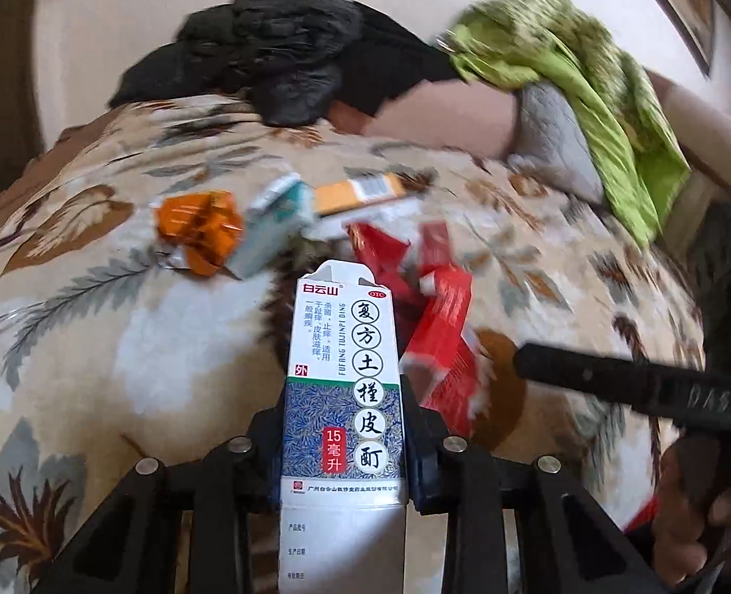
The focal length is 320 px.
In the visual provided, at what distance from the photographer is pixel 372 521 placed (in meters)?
0.068

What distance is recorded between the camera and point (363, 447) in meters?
0.079

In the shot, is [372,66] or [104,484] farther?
[372,66]

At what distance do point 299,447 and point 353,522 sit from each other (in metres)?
0.025

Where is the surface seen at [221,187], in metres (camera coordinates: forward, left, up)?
(0.265, 0.135, 0.104)

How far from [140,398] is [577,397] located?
30.5cm

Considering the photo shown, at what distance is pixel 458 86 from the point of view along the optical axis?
59.2 centimetres

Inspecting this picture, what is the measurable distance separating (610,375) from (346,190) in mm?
245

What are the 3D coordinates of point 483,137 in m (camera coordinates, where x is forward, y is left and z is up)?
(0.655, -0.287, 0.382)

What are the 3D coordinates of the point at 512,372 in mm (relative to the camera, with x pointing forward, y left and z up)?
(213, -110, -55)

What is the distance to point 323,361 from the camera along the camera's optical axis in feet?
0.304

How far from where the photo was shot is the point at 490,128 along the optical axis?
645 mm

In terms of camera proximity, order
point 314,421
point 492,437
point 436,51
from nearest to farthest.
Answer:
1. point 314,421
2. point 492,437
3. point 436,51

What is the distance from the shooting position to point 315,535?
6.2 cm

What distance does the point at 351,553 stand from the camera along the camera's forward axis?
62mm

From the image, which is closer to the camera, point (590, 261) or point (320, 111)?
point (590, 261)

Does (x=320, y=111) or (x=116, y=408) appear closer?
(x=116, y=408)

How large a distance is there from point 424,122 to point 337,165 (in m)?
0.325

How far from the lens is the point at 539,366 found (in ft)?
0.409

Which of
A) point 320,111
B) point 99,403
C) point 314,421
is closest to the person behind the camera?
point 314,421

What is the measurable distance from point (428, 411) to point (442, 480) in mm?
28

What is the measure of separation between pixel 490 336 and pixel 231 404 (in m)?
0.192

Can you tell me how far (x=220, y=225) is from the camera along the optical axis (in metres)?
0.175
